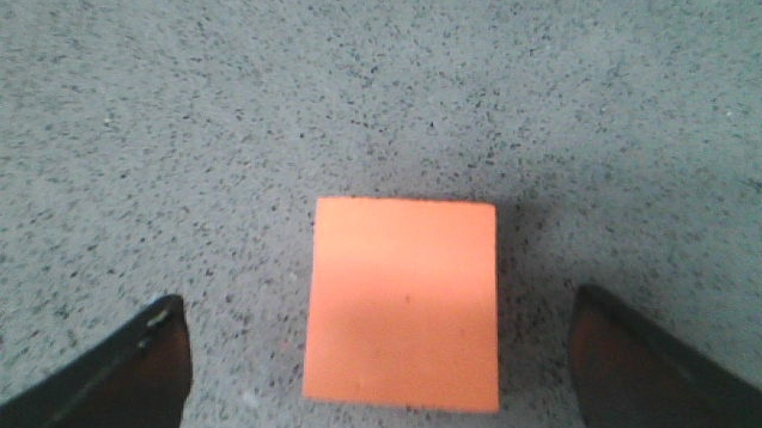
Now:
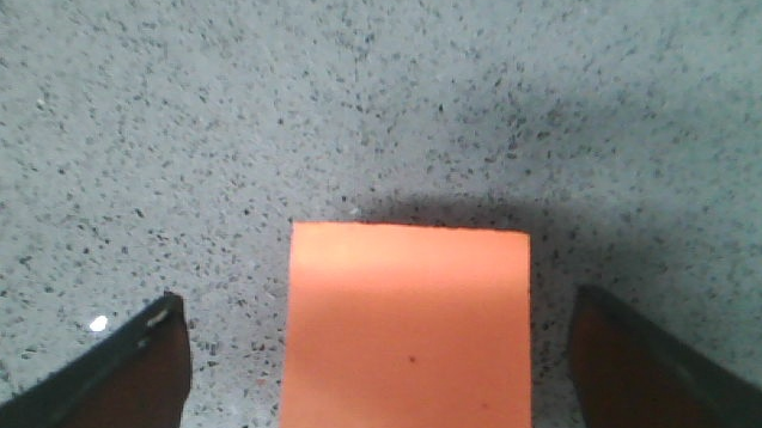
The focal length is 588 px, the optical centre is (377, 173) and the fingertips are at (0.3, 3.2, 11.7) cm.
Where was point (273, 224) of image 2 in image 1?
[295, 218]
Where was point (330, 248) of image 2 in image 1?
[345, 216]
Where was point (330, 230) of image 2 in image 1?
[345, 202]
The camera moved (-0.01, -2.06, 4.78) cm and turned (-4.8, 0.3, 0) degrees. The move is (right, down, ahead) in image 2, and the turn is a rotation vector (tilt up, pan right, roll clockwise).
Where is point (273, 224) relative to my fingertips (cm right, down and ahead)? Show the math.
Match in image 1: (295, 218)
Lens distortion: small
With the camera's turn undone = (295, 218) rotated by (4.8, -0.3, 0) degrees = (292, 169)
Shift in y = 169 - 224 = -55 px
Pixels from centre = 169 - 173 = -4 px
Depth = (focal length * move down - pixels from centre * move ahead) / shift = (588 * (-2.06) - (-4) * 4.78) / (-55) = (-1211.28 - (-19.12)) / (-55) = -1192.16 / (-55) = 21.7 cm
Right of the camera = (x - centre x) * depth / focal length = (273 - 377) * 21.7 / 588 = -3.8 cm
Down from the camera = (y - centre y) * depth / focal length = (224 - 173) * 21.7 / 588 = 1.9 cm
Offset = (right, down, depth) - fingertips = (-3.8, 1.9, 21.7) - (0.3, 3.2, 11.7) = (-4.1, -1.3, 10.0) cm
Between the fingers? no
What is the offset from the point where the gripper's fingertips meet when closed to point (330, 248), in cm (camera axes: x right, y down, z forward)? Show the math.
Match in image 1: (345, 216)
Lens distortion: small
With the camera's turn undone = (345, 216) rotated by (4.8, -0.3, 0) degrees = (342, 167)
Shift in y = 167 - 248 = -81 px
Pixels from centre = 167 - 173 = -6 px
Depth = (focal length * move down - pixels from centre * move ahead) / shift = (588 * (-2.06) - (-6) * 4.78) / (-81) = (-1211.28 - (-28.68)) / (-81) = -1182.6 / (-81) = 14.6 cm
Right of the camera = (x - centre x) * depth / focal length = (330 - 377) * 14.6 / 588 = -1.2 cm
Down from the camera = (y - centre y) * depth / focal length = (248 - 173) * 14.6 / 588 = 1.9 cm
Offset = (right, down, depth) - fingertips = (-1.2, 1.9, 14.6) - (0.3, 3.2, 11.7) = (-1.5, -1.3, 2.9) cm
Between the fingers? no
